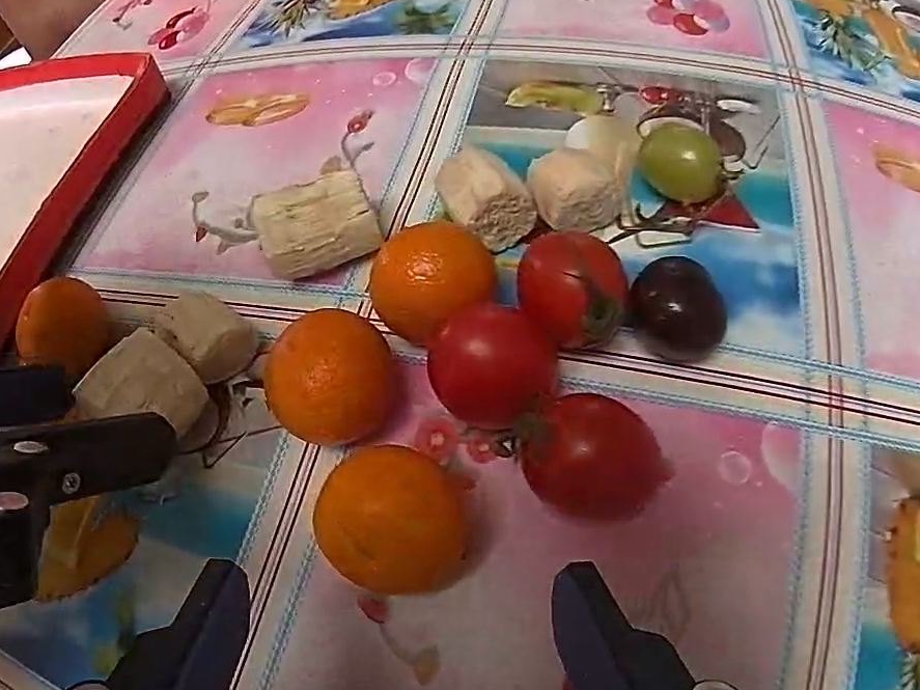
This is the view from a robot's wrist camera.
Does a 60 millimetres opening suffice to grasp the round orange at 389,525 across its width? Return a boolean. true
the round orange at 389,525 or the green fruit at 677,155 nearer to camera the round orange
